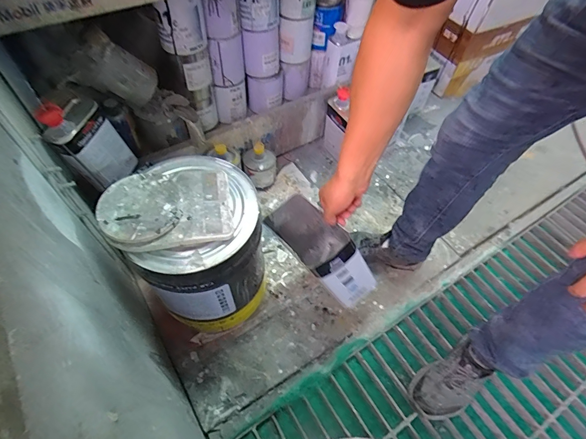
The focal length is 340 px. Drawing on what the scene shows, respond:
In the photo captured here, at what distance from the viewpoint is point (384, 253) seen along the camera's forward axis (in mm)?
961

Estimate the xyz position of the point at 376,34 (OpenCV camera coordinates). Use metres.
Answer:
(0.101, -0.224, 0.416)

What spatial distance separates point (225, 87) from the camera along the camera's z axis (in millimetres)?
1030

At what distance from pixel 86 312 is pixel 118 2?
544 millimetres

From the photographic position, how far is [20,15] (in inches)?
22.77

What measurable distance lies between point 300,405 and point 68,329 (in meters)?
0.632

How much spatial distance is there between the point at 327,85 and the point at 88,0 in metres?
0.750

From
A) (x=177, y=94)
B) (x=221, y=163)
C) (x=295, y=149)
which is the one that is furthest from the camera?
(x=295, y=149)

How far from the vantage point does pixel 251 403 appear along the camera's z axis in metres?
0.818

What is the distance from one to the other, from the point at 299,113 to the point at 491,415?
1.009m

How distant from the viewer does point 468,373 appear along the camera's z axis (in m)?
0.768

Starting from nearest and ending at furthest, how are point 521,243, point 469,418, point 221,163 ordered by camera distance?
point 221,163
point 469,418
point 521,243

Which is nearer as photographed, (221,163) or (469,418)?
(221,163)

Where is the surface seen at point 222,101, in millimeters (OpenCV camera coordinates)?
(-217, -364, 1057)

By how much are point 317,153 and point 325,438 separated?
91.4cm

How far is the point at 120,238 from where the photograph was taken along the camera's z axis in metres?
0.570

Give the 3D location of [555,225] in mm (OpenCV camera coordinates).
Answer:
(839, 20, 1102)

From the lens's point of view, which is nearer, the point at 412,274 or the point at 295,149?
the point at 412,274

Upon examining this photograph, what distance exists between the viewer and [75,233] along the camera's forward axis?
0.580 meters

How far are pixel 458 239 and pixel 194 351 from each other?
841 mm

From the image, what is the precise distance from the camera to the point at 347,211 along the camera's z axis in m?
0.625

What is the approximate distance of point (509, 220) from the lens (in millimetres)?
1132
